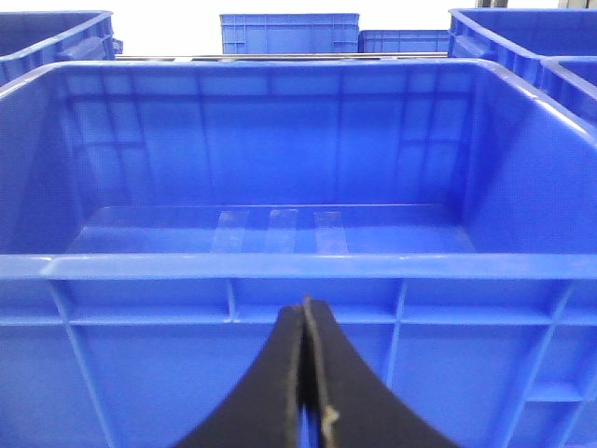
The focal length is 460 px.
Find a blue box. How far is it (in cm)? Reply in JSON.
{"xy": [247, 33], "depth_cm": 139.1}
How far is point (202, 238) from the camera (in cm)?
47.0
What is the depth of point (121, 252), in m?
0.451
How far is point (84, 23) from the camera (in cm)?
63.0
